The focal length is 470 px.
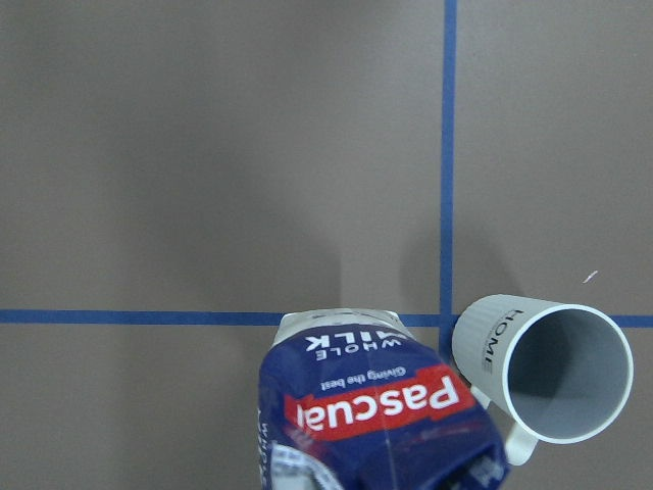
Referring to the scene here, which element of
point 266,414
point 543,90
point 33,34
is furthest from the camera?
point 543,90

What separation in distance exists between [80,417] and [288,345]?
24.4cm

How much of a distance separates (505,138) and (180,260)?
271mm

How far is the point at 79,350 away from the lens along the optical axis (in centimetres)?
34.7

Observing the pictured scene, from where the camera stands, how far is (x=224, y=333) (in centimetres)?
35.7

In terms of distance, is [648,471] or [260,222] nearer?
[260,222]

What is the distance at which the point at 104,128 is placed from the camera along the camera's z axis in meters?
0.348

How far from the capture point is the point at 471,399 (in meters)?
0.155

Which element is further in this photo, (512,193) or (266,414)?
(512,193)

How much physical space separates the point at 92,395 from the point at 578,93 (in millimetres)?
443

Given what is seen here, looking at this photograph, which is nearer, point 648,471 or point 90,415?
point 90,415

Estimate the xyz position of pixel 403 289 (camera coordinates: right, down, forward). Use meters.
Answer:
(0.060, 0.032, 0.371)

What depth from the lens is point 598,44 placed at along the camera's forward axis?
1.261 feet

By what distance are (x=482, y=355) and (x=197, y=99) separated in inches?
10.74

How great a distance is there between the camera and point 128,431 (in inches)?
13.80

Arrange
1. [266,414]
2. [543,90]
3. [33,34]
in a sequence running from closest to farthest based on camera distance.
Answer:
[266,414]
[33,34]
[543,90]

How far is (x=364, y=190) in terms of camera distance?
367 millimetres

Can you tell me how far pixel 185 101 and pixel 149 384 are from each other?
0.695 feet

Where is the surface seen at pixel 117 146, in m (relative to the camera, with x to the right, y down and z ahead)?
(-0.154, -0.075, 0.349)

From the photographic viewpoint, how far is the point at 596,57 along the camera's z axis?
38.4cm

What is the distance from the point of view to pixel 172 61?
1.156 feet

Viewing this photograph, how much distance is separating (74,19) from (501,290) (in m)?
0.381

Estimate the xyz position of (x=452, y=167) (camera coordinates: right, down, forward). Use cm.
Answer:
(9.9, -6.3, 37.4)
